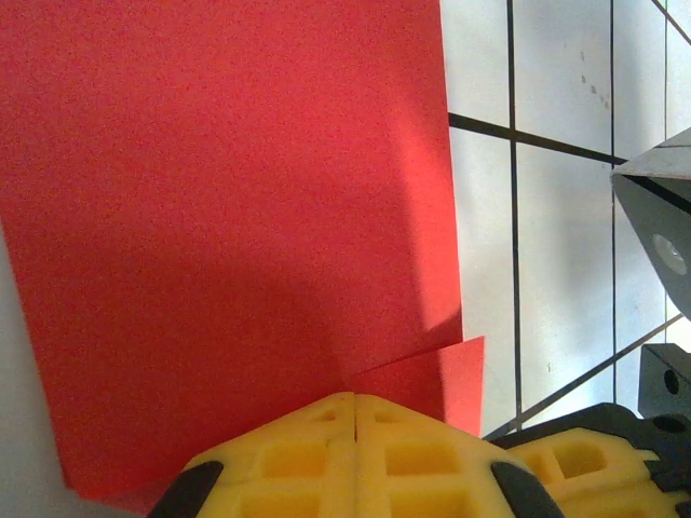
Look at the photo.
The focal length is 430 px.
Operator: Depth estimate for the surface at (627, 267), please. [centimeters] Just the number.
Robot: 22.8
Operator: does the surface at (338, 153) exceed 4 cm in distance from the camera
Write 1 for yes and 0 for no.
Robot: 1
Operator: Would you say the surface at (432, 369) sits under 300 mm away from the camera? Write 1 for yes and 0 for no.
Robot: 1
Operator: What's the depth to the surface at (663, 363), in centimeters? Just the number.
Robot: 11.6
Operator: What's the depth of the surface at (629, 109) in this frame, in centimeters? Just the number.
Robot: 22.6
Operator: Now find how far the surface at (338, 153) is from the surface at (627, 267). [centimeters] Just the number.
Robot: 20.6
